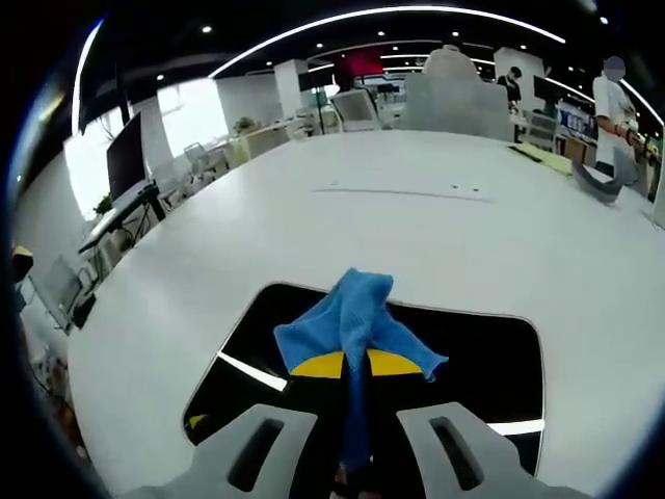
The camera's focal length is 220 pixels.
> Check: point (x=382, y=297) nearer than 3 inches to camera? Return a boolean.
false
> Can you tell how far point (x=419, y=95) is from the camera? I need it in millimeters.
687 millimeters or so.
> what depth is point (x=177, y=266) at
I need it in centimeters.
25.1 centimeters or so.
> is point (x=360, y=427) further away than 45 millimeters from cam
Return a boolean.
true
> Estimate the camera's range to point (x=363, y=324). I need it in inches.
That's 4.6 inches.
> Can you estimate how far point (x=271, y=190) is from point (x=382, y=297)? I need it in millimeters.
Around 347 millimeters, point to point.
